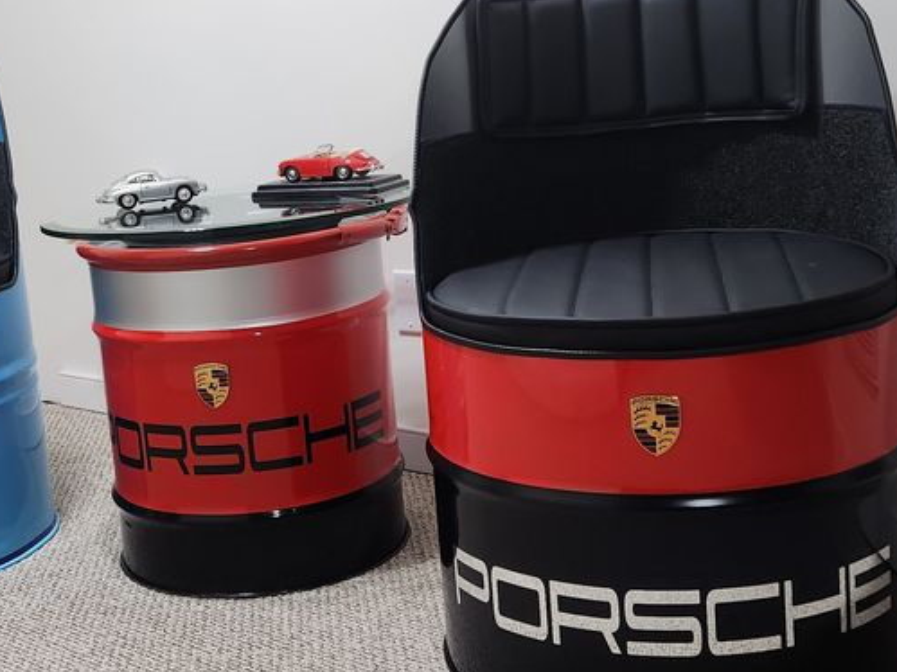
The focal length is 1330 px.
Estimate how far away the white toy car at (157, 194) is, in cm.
224.8
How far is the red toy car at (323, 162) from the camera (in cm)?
232.6
